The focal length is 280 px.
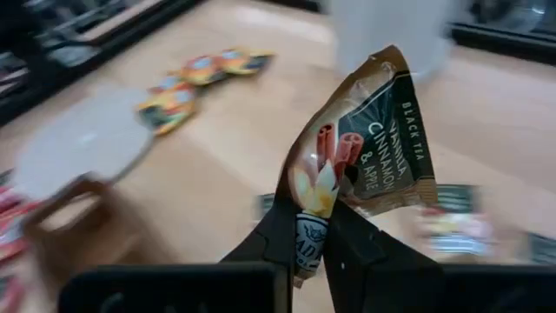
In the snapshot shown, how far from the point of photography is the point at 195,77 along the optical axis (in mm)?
404

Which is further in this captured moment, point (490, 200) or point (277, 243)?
point (490, 200)

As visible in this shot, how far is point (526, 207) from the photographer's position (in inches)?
8.51

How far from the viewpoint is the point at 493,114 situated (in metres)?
0.28

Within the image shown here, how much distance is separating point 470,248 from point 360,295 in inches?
7.37

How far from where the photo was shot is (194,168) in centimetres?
31.4

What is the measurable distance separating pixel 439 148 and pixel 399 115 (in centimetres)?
21.3

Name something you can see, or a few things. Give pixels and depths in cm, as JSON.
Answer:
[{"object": "sachet", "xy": [312, 228], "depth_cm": 8.5}]

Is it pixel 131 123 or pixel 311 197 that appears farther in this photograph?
pixel 131 123

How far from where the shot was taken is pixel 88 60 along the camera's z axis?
50.7cm

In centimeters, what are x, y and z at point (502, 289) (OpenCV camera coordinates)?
(2.9, 1.7, 3.6)

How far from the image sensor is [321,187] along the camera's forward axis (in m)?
0.09

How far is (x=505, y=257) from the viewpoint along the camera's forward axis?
0.20 metres

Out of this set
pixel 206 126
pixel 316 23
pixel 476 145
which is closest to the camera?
pixel 476 145

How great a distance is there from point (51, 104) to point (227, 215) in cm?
42.1

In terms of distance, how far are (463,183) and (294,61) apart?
0.26 m

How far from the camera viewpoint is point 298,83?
368 millimetres

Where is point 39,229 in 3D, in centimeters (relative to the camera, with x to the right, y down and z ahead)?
(-21.1, 6.2, 24.5)
